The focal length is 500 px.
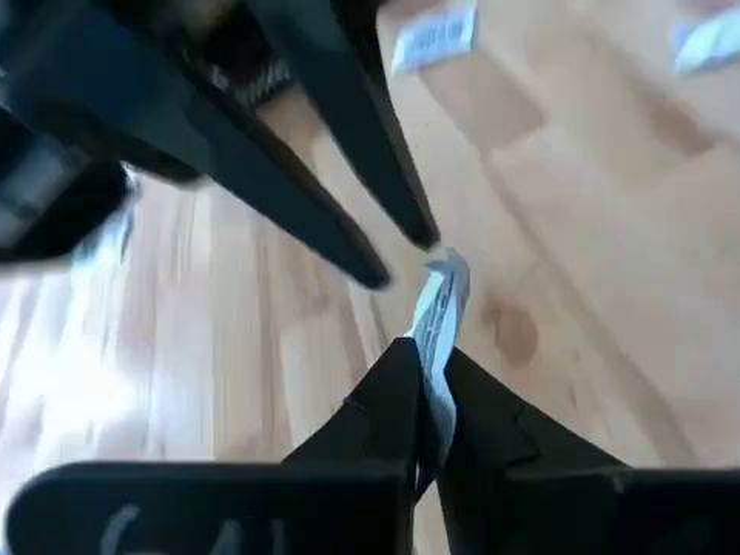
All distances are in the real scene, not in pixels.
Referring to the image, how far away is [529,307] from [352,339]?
0.084 meters

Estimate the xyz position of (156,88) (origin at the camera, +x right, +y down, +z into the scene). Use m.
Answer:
(-0.042, -0.037, 0.099)

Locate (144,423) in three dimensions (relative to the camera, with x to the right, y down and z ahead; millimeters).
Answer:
(-125, 81, 278)

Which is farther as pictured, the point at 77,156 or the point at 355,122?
the point at 77,156

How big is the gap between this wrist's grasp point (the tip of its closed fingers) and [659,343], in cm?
11.1

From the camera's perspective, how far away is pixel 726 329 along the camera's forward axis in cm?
16.6

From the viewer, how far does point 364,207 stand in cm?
29.0

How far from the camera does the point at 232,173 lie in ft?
0.320

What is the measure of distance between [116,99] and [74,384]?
0.290m

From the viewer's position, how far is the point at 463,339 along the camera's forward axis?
21.2 centimetres

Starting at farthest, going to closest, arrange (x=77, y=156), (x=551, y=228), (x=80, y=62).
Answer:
(x=551, y=228) → (x=77, y=156) → (x=80, y=62)

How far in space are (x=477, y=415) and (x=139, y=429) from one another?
259mm

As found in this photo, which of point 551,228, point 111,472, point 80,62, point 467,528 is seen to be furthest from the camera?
point 551,228

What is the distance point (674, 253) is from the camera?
0.619ft

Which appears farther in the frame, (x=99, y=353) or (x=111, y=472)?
(x=99, y=353)

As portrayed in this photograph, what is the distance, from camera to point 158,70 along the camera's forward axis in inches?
3.83

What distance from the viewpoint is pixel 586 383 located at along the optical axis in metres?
0.178

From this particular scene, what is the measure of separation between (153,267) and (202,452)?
0.546 ft

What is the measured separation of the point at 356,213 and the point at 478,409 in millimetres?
227

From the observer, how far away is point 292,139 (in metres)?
0.369

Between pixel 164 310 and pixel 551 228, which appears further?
pixel 164 310

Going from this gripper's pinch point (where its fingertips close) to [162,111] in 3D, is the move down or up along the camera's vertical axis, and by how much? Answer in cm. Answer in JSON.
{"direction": "up", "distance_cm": 5.3}

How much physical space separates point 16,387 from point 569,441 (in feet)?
1.352

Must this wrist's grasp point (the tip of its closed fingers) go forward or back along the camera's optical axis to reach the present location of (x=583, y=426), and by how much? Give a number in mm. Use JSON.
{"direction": "forward", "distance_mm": 62}

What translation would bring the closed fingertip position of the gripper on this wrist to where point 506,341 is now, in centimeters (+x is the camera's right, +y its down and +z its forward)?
(4.3, 0.6, 9.3)

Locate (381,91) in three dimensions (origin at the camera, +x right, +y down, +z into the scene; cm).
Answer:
(0.2, -3.6, 9.8)

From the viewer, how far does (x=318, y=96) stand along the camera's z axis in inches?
3.63
